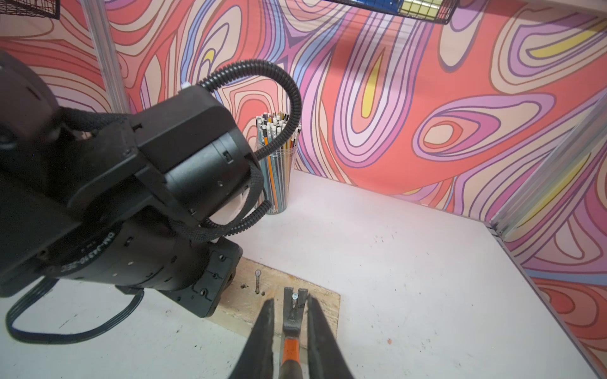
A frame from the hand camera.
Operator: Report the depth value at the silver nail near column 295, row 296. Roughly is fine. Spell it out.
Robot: ten centimetres
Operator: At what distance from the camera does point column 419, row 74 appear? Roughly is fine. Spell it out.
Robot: fifty centimetres
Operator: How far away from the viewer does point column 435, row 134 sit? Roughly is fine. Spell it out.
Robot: fifty-five centimetres
